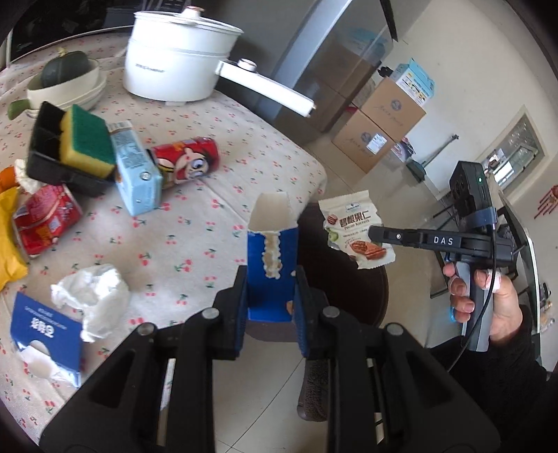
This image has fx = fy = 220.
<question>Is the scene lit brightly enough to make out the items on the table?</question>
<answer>Yes, the scene is bright enough to see the items on the table clearly.</answer>
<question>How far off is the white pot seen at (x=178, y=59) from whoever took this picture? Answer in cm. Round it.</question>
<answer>26 cm</answer>
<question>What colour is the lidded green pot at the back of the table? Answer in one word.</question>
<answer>White</answer>
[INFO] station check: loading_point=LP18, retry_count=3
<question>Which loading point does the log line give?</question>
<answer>The log line gives loading point LP18.</answer>
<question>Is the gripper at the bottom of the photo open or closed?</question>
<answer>The gripper looks closed around a blue and white item.</answer>
